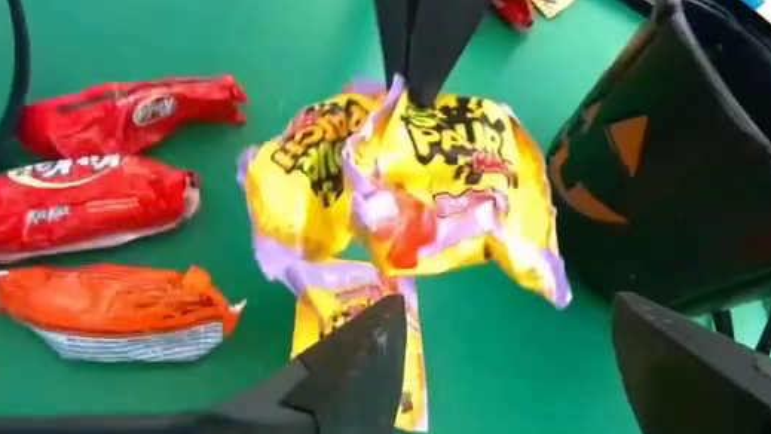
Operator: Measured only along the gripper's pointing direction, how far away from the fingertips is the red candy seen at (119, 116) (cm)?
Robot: 10.1 cm
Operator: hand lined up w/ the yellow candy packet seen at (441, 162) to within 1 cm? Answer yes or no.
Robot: no
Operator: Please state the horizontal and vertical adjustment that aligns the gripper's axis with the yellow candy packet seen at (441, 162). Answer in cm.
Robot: 1.5 cm to the left; 3.0 cm up
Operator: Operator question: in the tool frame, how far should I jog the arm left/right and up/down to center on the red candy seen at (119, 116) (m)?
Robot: 0.147 m to the left; 0.035 m up
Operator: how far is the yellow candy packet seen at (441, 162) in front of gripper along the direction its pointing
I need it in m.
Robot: 0.031 m
